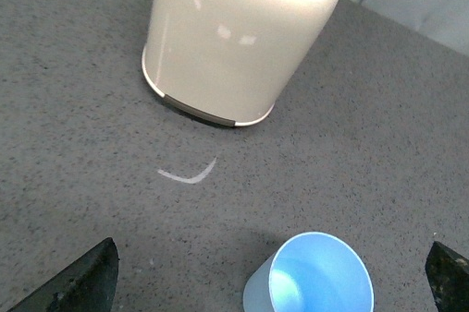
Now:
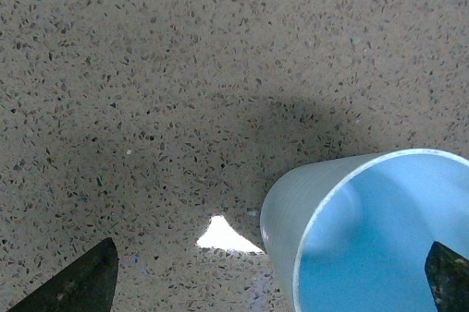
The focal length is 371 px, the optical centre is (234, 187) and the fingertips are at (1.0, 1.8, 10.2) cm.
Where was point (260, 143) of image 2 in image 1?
[244, 253]
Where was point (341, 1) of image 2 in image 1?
[287, 187]
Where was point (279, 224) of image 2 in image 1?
[255, 293]
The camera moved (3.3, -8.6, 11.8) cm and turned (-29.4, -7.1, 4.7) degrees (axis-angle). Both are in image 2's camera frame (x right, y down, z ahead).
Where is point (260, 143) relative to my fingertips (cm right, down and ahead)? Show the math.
Match in image 1: (244, 253)
Lens distortion: small
Without the rotation = (244, 253) rotated by (29.4, 7.1, -4.7) degrees = (290, 53)
Parallax in y = 53 - 143 = -90 px
Pixels from centre = 53 - 187 = -134 px
Depth = (focal length × move down - pixels from centre × move ahead) / parallax = (371 × (-8.6) - (-134) × 11.8) / (-90) = (-3190.6 - (-1581.2)) / (-90) = -1609.4 / (-90) = 17.9 cm
Right of the camera = (x - centre x) × depth / focal length = (260 - 234) × 17.9 / 371 = 1.3 cm
Down from the camera = (y - centre y) × depth / focal length = (143 - 187) × 17.9 / 371 = -2.1 cm
Offset = (right, down, depth) - fingertips = (1.3, -2.1, 17.9) - (1.0, 1.8, 10.2) = (0.3, -3.9, 7.7) cm
Between the fingers? no
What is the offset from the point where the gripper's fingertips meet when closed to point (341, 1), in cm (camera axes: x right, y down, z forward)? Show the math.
Match in image 1: (287, 187)
Lens distortion: small
Without the rotation = (287, 187) rotated by (29.4, 7.1, -4.7) degrees = (339, -33)
Parallax in y = -33 - 1 = -34 px
Pixels from centre = -33 - 187 = -220 px
Depth = (focal length × move down - pixels from centre × move ahead) / parallax = (371 × (-8.6) - (-220) × 11.8) / (-34) = (-3190.6 - (-2596)) / (-34) = -594.6 / (-34) = 17.5 cm
Right of the camera = (x - centre x) × depth / focal length = (341 - 234) × 17.5 / 371 = 5.0 cm
Down from the camera = (y - centre y) × depth / focal length = (1 - 187) × 17.5 / 371 = -8.8 cm
Offset = (right, down, depth) - fingertips = (5.0, -8.8, 17.5) - (1.0, 1.8, 10.2) = (4.0, -10.6, 7.3) cm
Between the fingers? no
